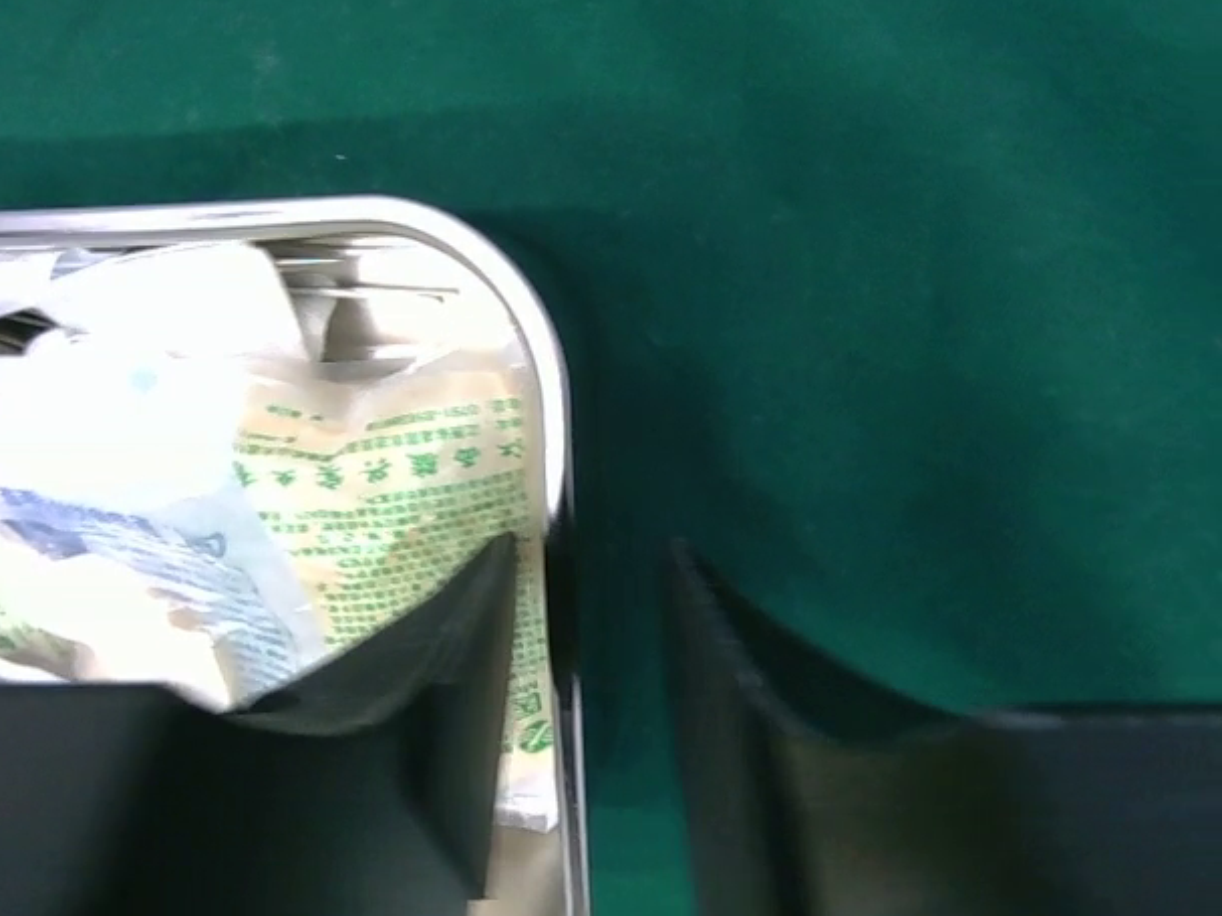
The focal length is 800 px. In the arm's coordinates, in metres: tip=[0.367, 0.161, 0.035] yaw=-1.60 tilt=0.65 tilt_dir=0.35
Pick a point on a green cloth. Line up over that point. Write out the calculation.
Green cloth: at (874, 224)
Going straight down, the gripper lands at: (586, 554)
Gap right in the image ≈ 0.046 m
Gap up in the image ≈ 0.060 m
Image right, in the arm's axes = (cos(yaw), sin(yaw)) = (cos(-1.60), sin(-1.60)) = (-0.029, -1.000)
Image up, in the arm's axes = (-sin(yaw), cos(yaw)) = (1.000, -0.029)
Move = gap right · image right + gap up · image up = 0.046 · (-0.029, -1.000) + 0.060 · (1.000, -0.029) = (0.059, -0.048) m
Goal = tip + move = (0.367, 0.161) + (0.059, -0.048) = (0.426, 0.113) m
Distance to move = √(0.059² + (-0.048)²) = 0.076 m
Already lined up (within 0.02 m)? 0.076 ≥ 0.02, so no
